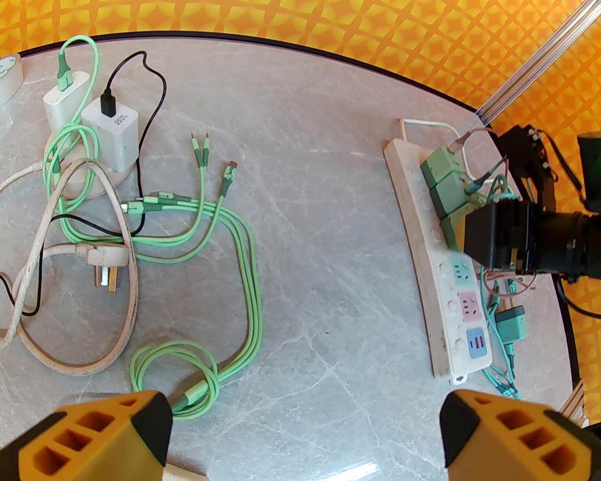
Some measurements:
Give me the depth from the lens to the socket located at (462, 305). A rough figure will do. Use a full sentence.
Along the camera's viewing axis, the socket located at (462, 305) is 31 centimeters out.
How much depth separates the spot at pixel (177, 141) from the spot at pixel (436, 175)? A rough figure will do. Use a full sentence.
The spot at pixel (436, 175) is more remote from the camera than the spot at pixel (177, 141) by 6 centimeters.
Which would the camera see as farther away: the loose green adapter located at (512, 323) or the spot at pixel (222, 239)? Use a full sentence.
Between the loose green adapter located at (512, 323) and the spot at pixel (222, 239), the greater distance from the camera belongs to the loose green adapter located at (512, 323).
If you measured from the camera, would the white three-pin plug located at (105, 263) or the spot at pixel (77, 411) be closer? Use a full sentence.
Between the white three-pin plug located at (105, 263) and the spot at pixel (77, 411), the one closer to the camera is the spot at pixel (77, 411).
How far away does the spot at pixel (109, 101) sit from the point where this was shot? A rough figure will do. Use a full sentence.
From the lens, the spot at pixel (109, 101) is about 18 centimeters away.
